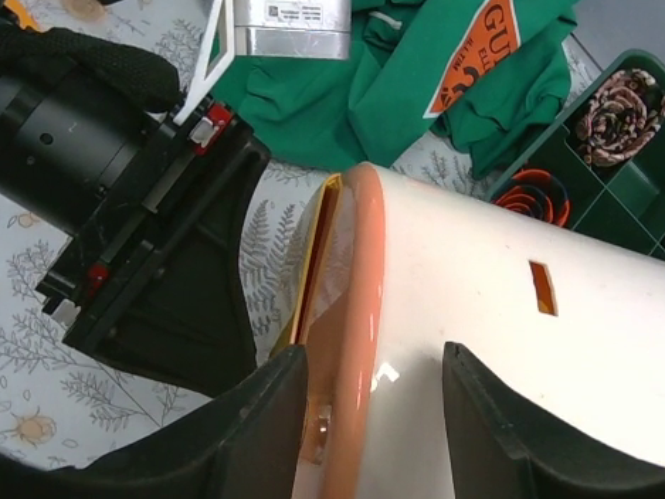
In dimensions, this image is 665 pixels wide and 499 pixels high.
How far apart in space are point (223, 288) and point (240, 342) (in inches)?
1.09

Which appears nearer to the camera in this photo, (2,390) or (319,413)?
(319,413)

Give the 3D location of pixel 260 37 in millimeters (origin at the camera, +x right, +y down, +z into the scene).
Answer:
(-25, -74, 202)

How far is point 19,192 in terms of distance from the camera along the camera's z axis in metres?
0.203

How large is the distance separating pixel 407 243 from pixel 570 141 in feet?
1.041

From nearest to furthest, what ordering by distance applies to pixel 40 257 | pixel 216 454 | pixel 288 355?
pixel 216 454 → pixel 288 355 → pixel 40 257

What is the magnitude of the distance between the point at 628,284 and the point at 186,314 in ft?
0.528

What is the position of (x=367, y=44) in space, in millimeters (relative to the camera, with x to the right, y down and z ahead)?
(29, -166, 463)

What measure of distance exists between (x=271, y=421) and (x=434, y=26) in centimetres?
33.4

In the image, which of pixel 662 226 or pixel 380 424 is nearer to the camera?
pixel 380 424

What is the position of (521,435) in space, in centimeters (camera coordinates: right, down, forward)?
(2.9, 2.8, 8.1)

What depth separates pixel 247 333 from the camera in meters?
0.233

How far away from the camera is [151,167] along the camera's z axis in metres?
0.196

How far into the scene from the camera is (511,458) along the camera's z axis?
2.78 inches

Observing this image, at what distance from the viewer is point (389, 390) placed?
137 millimetres

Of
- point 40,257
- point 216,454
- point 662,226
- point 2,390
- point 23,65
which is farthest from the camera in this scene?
point 662,226

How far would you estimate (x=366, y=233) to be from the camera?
6.17 inches

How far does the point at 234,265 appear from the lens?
0.705ft

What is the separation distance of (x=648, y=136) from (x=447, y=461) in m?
0.388

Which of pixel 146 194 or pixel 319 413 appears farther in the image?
pixel 146 194

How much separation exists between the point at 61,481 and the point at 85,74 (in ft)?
0.630

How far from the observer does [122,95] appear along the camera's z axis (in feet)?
0.694

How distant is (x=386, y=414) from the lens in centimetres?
13.5
